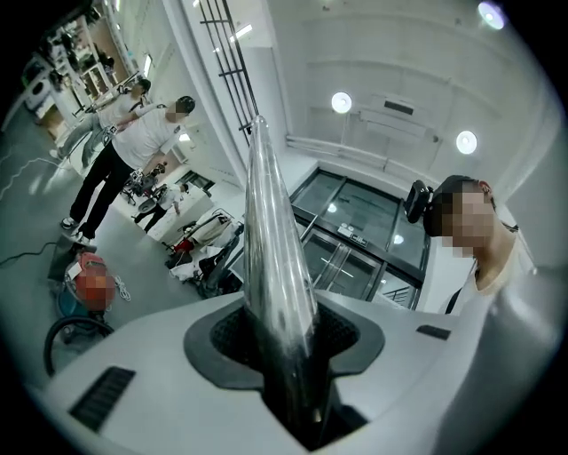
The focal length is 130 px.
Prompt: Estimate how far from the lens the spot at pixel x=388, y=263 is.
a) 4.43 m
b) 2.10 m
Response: b

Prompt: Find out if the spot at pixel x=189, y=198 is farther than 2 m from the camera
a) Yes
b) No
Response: a

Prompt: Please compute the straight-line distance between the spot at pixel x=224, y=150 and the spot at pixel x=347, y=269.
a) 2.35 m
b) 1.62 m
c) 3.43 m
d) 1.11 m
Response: c

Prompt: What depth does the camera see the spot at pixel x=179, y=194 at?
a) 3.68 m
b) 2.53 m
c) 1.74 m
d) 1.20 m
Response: b

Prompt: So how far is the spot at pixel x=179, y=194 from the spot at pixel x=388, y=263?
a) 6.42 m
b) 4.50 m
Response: b

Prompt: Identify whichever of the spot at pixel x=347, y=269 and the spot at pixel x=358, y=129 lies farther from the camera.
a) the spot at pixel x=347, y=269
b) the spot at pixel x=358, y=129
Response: b

